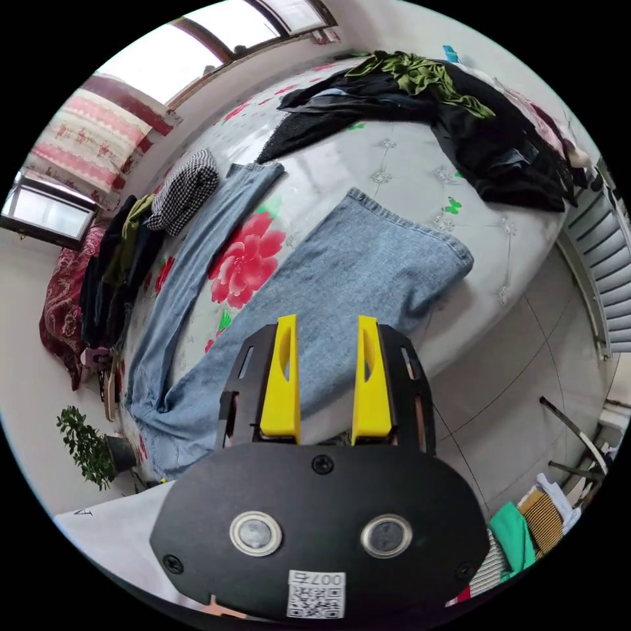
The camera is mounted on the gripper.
distance from camera to the spot at <311, 240>:
10.5 inches
the spot at <188, 178> camera depth:
13.7 inches
depth reading for the spot at <425, 267>:
6.9 inches
